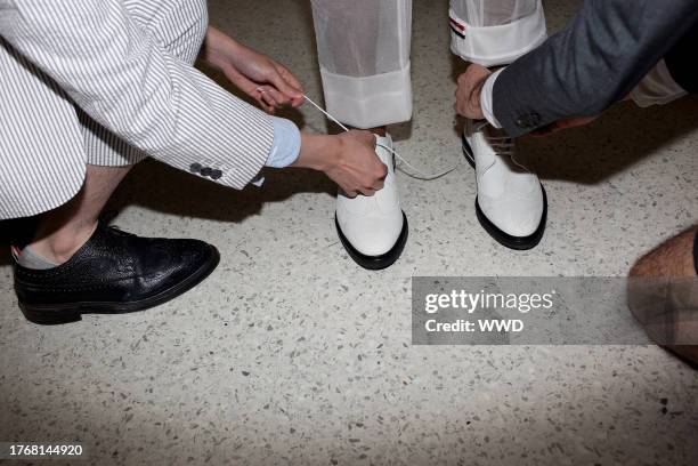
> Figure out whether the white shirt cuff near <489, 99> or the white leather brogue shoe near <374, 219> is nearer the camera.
That would be the white shirt cuff.
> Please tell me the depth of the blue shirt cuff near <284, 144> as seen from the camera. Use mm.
Approximately 1034mm.
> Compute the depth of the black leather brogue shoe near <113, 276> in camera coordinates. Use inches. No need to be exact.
Close to 47in.
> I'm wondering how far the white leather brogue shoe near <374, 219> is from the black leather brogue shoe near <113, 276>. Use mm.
Around 389mm, point to point.
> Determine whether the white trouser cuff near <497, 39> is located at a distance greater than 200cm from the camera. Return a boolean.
false
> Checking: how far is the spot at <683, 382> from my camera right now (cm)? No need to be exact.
The camera is 109cm from the spot at <683, 382>.
